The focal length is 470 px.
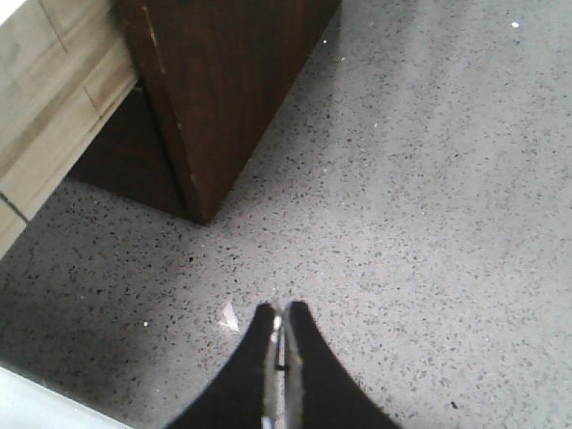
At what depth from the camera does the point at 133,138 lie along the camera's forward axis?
0.775ft

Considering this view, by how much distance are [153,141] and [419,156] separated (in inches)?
7.18

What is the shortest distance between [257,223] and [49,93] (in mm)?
160

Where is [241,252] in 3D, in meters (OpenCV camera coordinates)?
(-0.027, 0.023, 0.287)

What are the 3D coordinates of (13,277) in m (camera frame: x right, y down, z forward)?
(-0.161, 0.037, 0.281)

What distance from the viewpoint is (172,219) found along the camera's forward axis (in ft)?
0.984

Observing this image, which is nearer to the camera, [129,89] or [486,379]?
[129,89]

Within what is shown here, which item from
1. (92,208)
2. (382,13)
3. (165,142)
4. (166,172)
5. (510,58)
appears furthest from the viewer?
(382,13)

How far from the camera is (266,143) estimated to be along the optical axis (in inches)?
13.06

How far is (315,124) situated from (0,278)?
0.734 ft

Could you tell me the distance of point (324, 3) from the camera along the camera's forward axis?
368 millimetres

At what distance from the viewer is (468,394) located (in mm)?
243

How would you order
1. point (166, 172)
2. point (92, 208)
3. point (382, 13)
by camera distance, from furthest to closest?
1. point (382, 13)
2. point (92, 208)
3. point (166, 172)

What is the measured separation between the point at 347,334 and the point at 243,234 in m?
0.087

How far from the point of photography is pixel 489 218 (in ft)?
0.977

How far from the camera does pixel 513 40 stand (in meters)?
0.387

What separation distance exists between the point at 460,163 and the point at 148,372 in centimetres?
23.5

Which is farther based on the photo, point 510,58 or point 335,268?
point 510,58

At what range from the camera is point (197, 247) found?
0.290m

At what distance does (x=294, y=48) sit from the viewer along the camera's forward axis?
33.4 centimetres

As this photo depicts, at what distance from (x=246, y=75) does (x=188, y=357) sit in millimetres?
158

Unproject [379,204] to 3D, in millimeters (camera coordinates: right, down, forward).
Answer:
(61, -6, 304)

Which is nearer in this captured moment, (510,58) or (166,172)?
(166,172)
